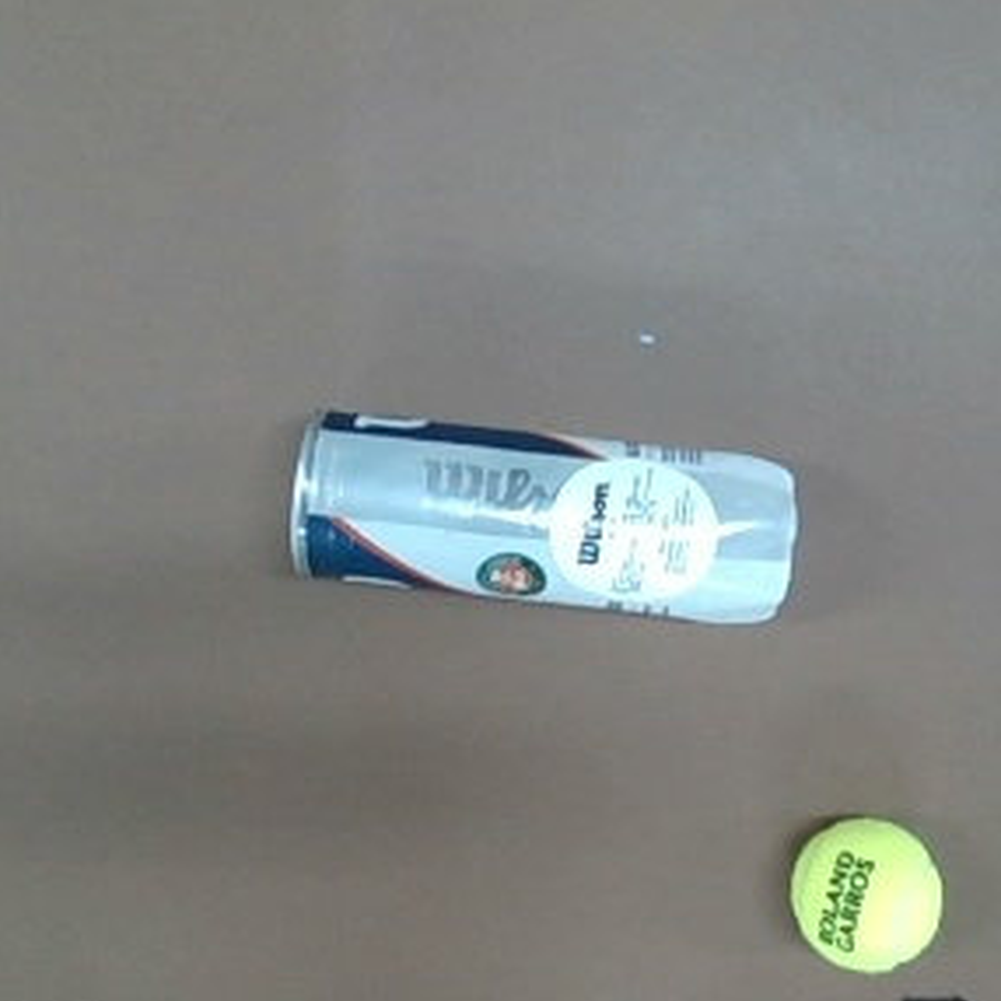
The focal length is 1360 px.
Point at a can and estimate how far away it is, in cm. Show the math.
Position in the image: (411, 505)
Endpoints: (297, 492), (791, 544)
Apparent size = √((791 - 297)² + (544 - 492)²) = 497 px
Real size ≈ 20.7 cm
Depth = focal length × real size / apparent size = 1360 × 20.7 / 497 = 56.6 cm
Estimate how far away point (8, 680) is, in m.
0.648
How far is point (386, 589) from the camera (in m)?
0.642
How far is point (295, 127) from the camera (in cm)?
61.2
